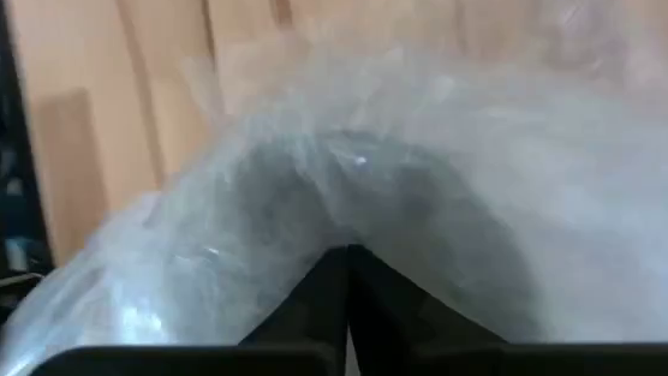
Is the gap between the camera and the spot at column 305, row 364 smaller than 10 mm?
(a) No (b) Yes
a
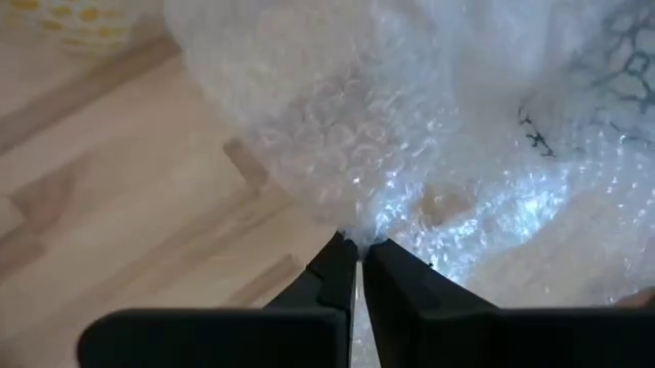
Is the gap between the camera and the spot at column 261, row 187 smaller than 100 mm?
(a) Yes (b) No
b
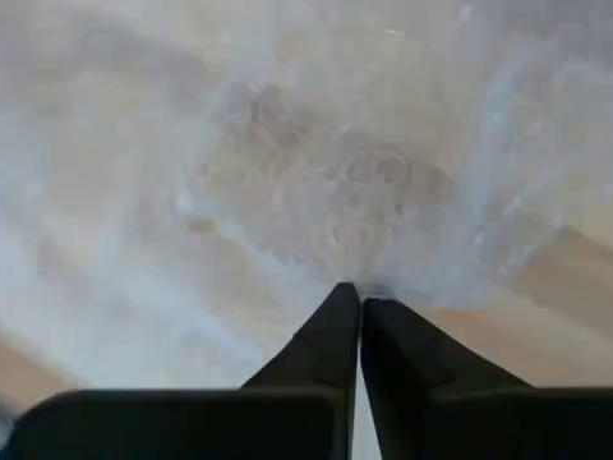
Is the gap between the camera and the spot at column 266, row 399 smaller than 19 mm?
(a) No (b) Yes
a
